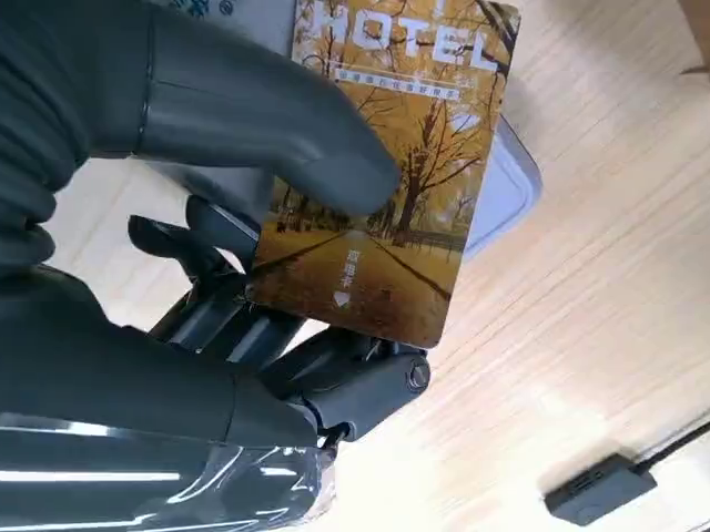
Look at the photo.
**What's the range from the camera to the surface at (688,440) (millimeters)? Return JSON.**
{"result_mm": 297}

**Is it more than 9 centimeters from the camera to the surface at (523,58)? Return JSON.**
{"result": true}

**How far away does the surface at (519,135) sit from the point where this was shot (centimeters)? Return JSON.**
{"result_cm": 16.0}

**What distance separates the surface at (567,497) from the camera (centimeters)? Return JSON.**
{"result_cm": 31.1}

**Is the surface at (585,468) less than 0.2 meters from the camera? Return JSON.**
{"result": false}

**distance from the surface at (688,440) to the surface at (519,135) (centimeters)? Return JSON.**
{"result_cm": 26.5}

